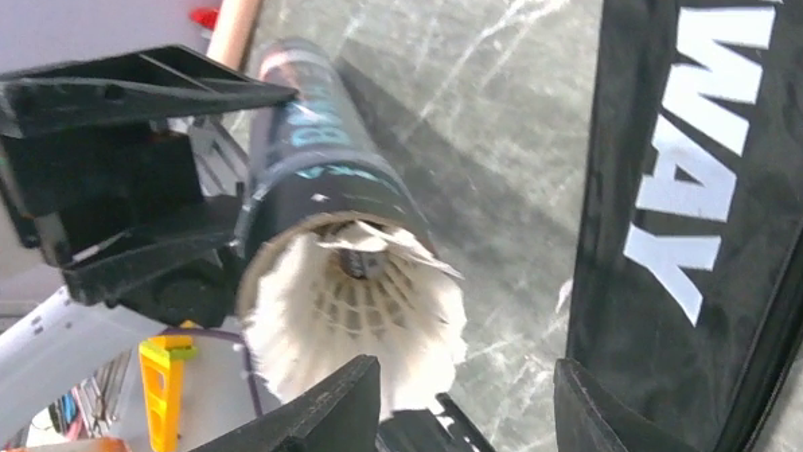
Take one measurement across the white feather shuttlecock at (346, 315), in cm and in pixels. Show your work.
Actual size ≈ 6.1 cm
Edges: (256, 299), (461, 337)
Size in the image = √((461 - 256)² + (337 - 299)²) = 208 px
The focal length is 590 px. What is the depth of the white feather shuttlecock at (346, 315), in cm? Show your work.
Depth = focal length · actual size / size in the image = 590 · 6.1 / 208 = 17.3 cm
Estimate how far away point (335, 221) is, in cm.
17.2
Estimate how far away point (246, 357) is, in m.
0.589
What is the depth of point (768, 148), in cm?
27.2
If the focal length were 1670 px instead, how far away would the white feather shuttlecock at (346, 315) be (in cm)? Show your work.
Depth = focal length · actual size / size in the image = 1670 · 6.1 / 208 = 49.0 cm
